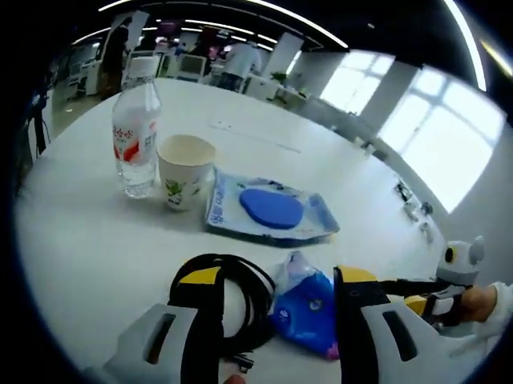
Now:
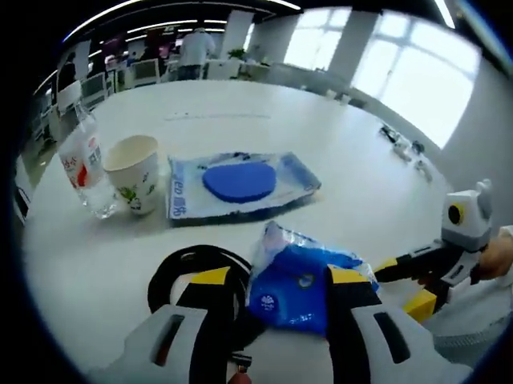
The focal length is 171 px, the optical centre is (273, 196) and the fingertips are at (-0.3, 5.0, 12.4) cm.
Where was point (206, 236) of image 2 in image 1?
[237, 248]
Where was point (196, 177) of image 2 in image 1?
[235, 193]
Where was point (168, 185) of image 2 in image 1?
[211, 192]
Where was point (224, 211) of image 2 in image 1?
[256, 231]
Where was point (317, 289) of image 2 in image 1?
[323, 313]
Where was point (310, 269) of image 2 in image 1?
[321, 295]
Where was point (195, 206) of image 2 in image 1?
[232, 219]
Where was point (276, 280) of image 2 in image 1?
[292, 299]
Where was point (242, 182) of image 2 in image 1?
[274, 209]
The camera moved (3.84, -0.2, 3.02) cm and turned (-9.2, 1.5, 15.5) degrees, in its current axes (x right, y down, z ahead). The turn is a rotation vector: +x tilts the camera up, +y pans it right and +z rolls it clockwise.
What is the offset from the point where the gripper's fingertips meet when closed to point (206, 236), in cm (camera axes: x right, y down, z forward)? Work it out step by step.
Same point in image 1: (237, 248)
Lens distortion: too large to triangulate
Depth ≈ 17.9 cm
Right of the camera ≈ -7.6 cm
Down from the camera ≈ 4.5 cm
From the fingertips = (right, down, depth) − fingertips = (-7.6, 4.5, 17.9) − (-0.3, 5.0, 12.4) = (-7.3, -0.5, 5.5) cm
If I closed now, would that point be between the fingertips? no
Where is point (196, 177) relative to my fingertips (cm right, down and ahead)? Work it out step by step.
Same point in image 1: (235, 193)
Lens distortion: too large to triangulate
Depth ≈ 22.1 cm
Right of the camera ≈ -10.7 cm
Down from the camera ≈ -2.8 cm
From the fingertips = (right, down, depth) − fingertips = (-10.7, -2.8, 22.1) − (-0.3, 5.0, 12.4) = (-10.4, -7.8, 9.7) cm
If I closed now, would that point be between the fingertips? no
